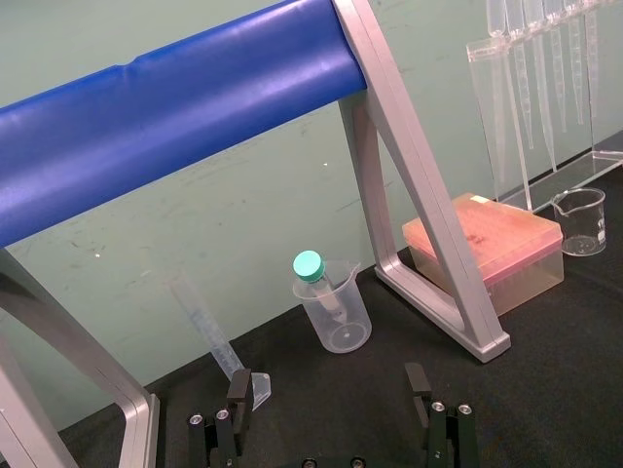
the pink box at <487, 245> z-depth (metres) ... 0.30
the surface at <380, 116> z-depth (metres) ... 0.26
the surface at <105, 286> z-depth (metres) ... 0.66
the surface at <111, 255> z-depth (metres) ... 0.65
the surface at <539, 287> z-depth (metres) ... 0.30
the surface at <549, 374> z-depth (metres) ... 0.24
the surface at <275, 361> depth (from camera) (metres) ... 0.37
